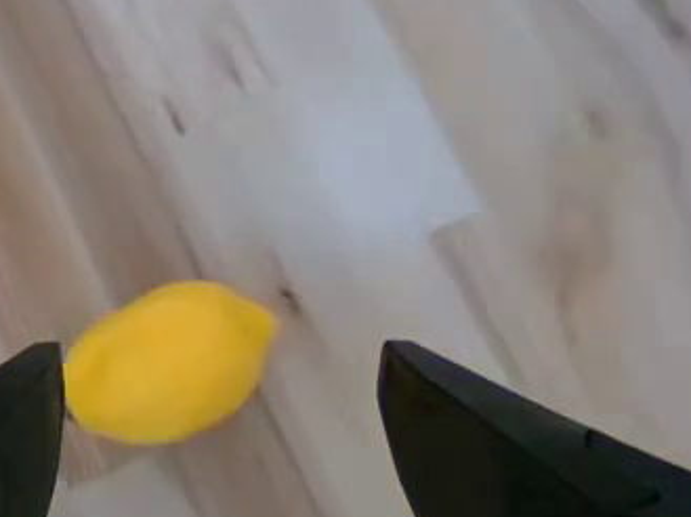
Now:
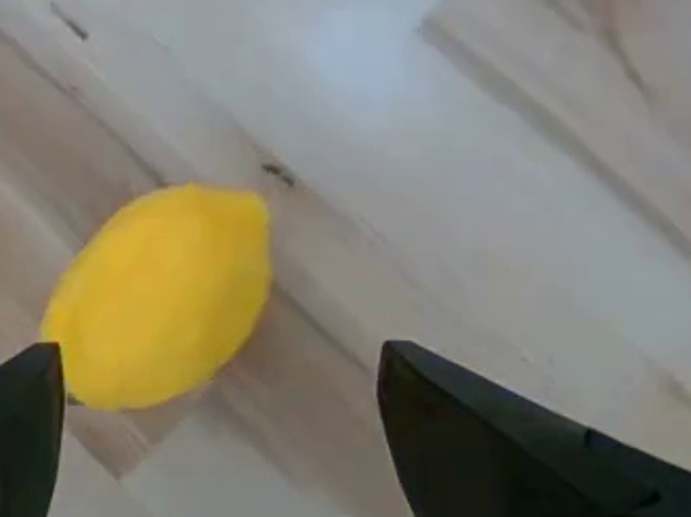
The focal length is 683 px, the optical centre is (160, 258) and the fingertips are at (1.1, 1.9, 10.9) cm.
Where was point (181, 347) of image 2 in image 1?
[176, 408]
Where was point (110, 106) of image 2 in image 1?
[179, 194]
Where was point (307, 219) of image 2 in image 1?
[298, 342]
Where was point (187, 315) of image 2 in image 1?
[191, 388]
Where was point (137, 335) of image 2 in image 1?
[148, 388]
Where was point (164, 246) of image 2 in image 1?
[187, 327]
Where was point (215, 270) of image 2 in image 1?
[219, 359]
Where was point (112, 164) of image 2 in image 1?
[163, 239]
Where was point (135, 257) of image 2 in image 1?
[163, 327]
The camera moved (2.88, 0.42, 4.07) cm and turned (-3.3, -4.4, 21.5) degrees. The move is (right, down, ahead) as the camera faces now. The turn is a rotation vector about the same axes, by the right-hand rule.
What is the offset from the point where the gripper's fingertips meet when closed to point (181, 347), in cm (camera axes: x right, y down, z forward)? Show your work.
In image 1: (176, 408)
Lens distortion: small
With the camera's turn undone = (176, 408) rotated by (3.3, 4.4, -21.5) degrees = (274, 343)
Disparity in x = 274 − 181 = 93 px
Pixels from centre = 274 − 160 = 114 px
Depth = (focal length × move right − pixels from centre × move ahead) / disparity = (683 × 2.88 − 114 × 4.07) / 93 = (1967.04 − 463.98) / 93 = 1503.06 / 93 = 16.2 cm
Right of the camera = (x − centre x) × depth / focal length = (181 − 160) × 16.2 / 683 = 0.5 cm
Down from the camera = (y − centre y) × depth / focal length = (347 − 258) × 16.2 / 683 = 2.1 cm
Offset = (right, down, depth) − fingertips = (0.5, 2.1, 16.2) − (1.1, 1.9, 10.9) = (-0.6, 0.2, 5.3) cm
Between the fingers? no
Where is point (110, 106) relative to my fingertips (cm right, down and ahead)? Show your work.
In image 1: (179, 194)
Lens distortion: small
With the camera's turn undone = (179, 194) rotated by (3.3, 4.4, -21.5) degrees = (198, 142)
Disparity in x = 198 − 110 = 88 px
Pixels from centre = 198 − 160 = 38 px
Depth = (focal length × move right − pixels from centre × move ahead) / disparity = (683 × 2.88 − 38 × 4.07) / 88 = (1967.04 − 154.66) / 88 = 1812.38 / 88 = 20.6 cm
Right of the camera = (x − centre x) × depth / focal length = (110 − 160) × 20.6 / 683 = -1.5 cm
Down from the camera = (y − centre y) × depth / focal length = (106 − 258) × 20.6 / 683 = -4.6 cm
Offset = (right, down, depth) − fingertips = (-1.5, -4.6, 20.6) − (1.1, 1.9, 10.9) = (-2.6, -6.5, 9.7) cm
Between the fingers? no
